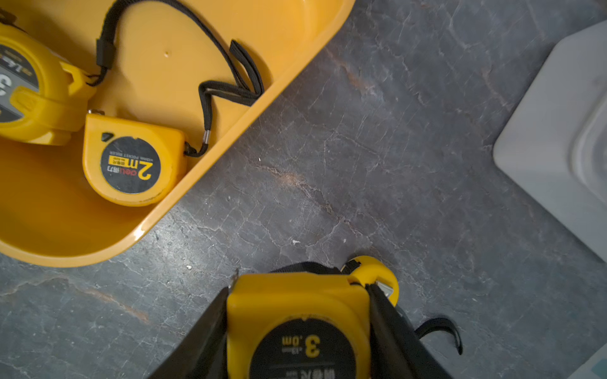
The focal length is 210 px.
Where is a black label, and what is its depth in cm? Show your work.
Pixel: (304, 349)
Endpoints: (256, 348), (352, 348)
Size in pixels = 352 - 256 = 96 px
Real size ≈ 3.4 cm
Depth = focal length · real size / size in pixels = 210 · 3.4 / 96 = 7.4 cm
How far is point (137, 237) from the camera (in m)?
0.114
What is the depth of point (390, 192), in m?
0.209
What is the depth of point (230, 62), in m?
0.166
